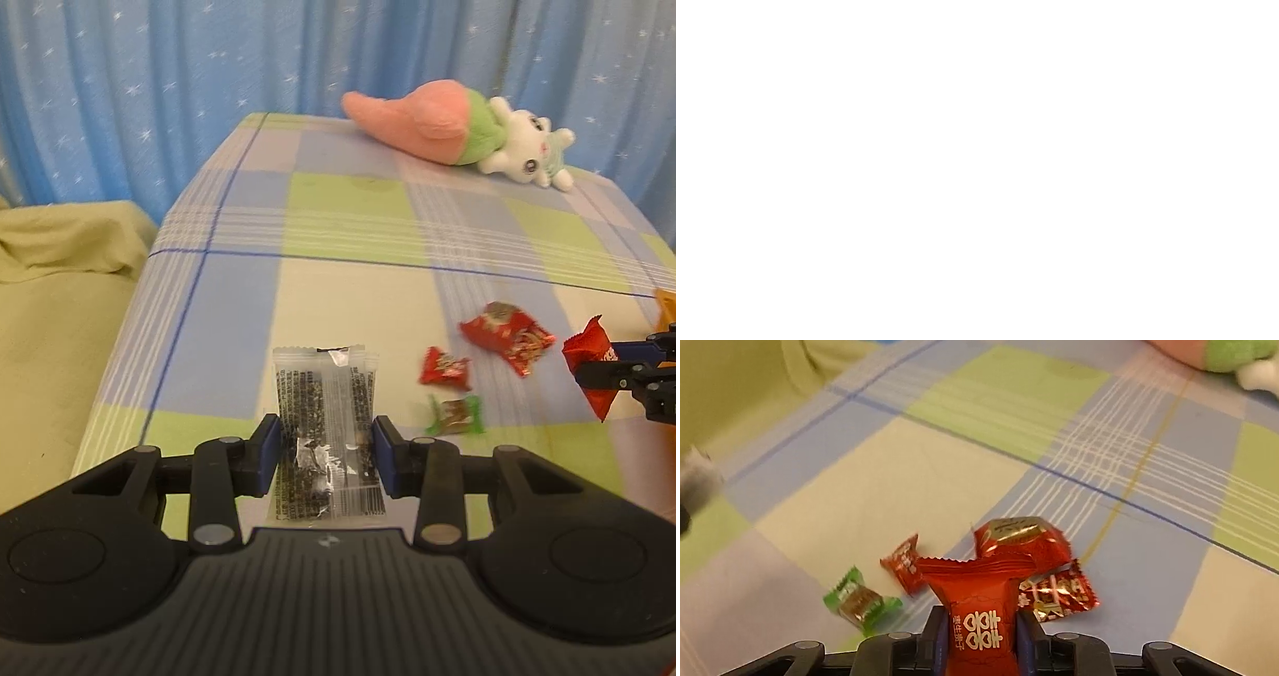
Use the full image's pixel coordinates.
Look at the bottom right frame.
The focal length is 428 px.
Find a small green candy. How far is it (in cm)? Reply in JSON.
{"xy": [861, 598], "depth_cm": 23.8}
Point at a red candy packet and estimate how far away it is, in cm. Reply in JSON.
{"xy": [982, 627], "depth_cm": 13.2}
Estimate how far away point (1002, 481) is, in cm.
31.9
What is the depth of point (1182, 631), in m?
0.220
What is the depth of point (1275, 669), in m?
0.192
